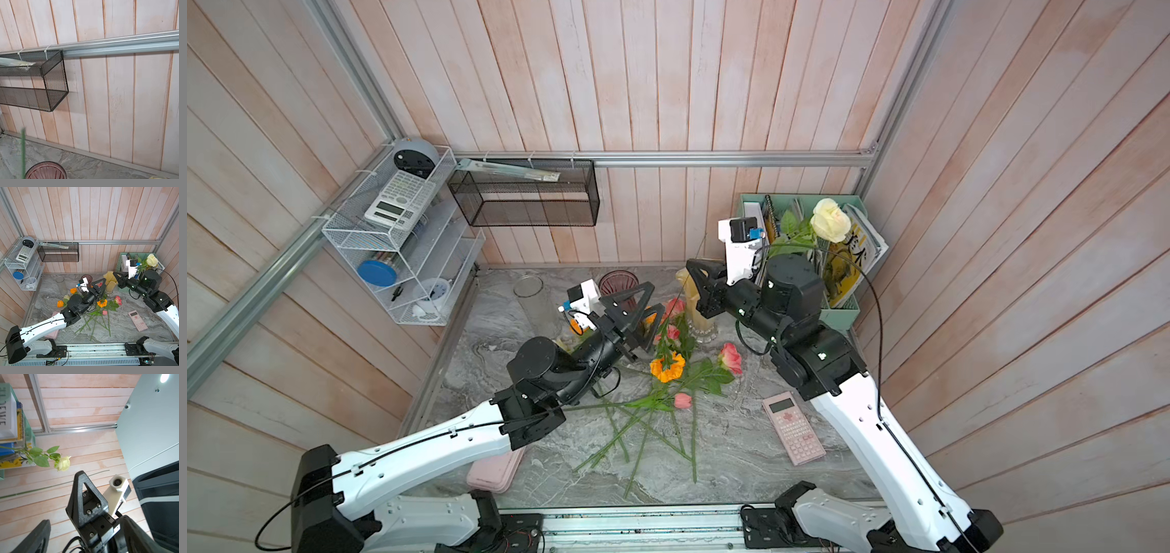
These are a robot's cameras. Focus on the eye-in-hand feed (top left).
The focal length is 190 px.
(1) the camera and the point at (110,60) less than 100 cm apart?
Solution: yes
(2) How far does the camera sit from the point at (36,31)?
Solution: 58.9 cm
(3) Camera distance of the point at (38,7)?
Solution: 55.7 cm
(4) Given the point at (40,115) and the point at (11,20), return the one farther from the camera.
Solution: the point at (40,115)
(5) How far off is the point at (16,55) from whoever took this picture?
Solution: 60.7 cm
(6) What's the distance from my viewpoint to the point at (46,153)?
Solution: 75.2 cm
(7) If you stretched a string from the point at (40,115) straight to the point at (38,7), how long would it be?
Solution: 37.9 cm
